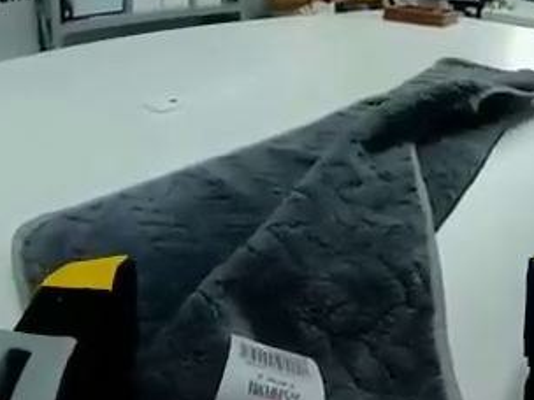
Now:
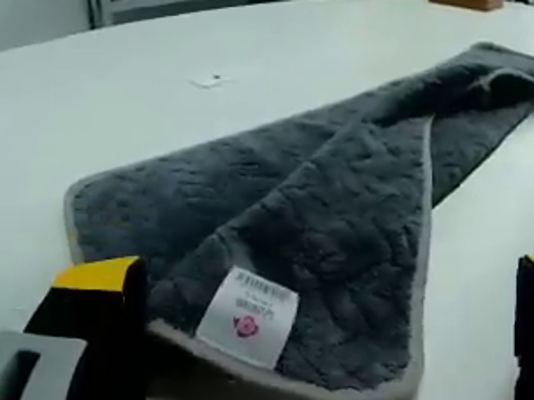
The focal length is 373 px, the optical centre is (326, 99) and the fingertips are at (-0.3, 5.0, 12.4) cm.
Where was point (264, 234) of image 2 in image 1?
[257, 286]
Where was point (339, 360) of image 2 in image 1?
out of view
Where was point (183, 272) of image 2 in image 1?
[169, 352]
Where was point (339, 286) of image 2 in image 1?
[353, 340]
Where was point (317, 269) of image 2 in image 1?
[326, 324]
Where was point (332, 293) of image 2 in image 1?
[346, 349]
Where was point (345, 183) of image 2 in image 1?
[338, 215]
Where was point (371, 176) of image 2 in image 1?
[365, 206]
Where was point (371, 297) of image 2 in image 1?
[392, 348]
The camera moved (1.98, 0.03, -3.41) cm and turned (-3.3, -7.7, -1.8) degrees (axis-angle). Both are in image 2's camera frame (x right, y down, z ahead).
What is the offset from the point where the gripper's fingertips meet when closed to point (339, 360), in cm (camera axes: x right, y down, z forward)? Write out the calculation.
Match in image 1: out of view, so can't triangulate
Estimated depth ≈ 12.6 cm
Right of the camera ≈ 0.5 cm
Down from the camera ≈ 10.7 cm
From the fingertips = (right, down, depth) - fingertips = (0.5, 10.7, 12.6) - (-0.3, 5.0, 12.4) = (0.8, 5.7, 0.2) cm
Would the fingertips close on that exact spot? no
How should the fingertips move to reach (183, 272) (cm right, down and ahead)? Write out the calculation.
Match in image 1: (169, 352)
Lens distortion: too large to triangulate
Estimated depth ≈ 13.3 cm
Right of the camera ≈ -5.9 cm
Down from the camera ≈ 7.1 cm
From the fingertips = (right, down, depth) - fingertips = (-5.9, 7.1, 13.3) - (-0.3, 5.0, 12.4) = (-5.6, 2.1, 0.9) cm
Would the fingertips close on that exact spot? no
